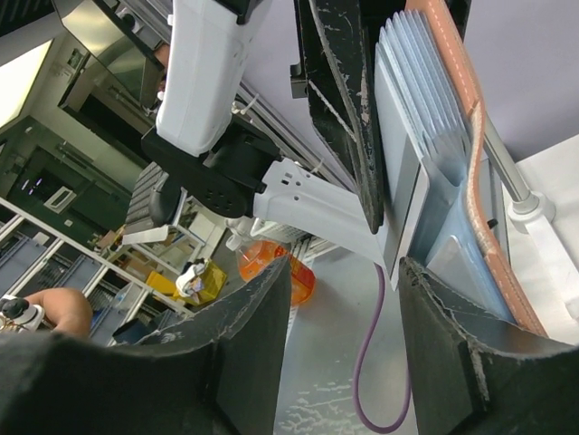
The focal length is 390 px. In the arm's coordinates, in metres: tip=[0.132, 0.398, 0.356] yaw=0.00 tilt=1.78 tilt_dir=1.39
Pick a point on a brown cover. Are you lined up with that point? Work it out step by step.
Brown cover: at (450, 44)
Spot straight below the gripper: below the image
Gap right in the image ≈ 0.073 m
Gap up in the image ≈ 0.014 m
Image right, in the arm's axes = (cos(yaw), sin(yaw)) = (cos(0.00), sin(0.00)) = (1.000, 0.000)
Image up, in the arm's axes = (-sin(yaw), cos(yaw)) = (0.000, 1.000)
Move = gap right × image right + gap up × image up = 0.073 × (1.000, 0.000) + 0.014 × (0.000, 1.000) = (0.073, 0.014) m
Target = tip + move = (0.132, 0.398) + (0.073, 0.014) = (0.205, 0.412) m
Length of the move = √(0.073² + 0.014²) = 0.074 m
Lined up (within 0.02 m)? 0.074 ≥ 0.02, so no
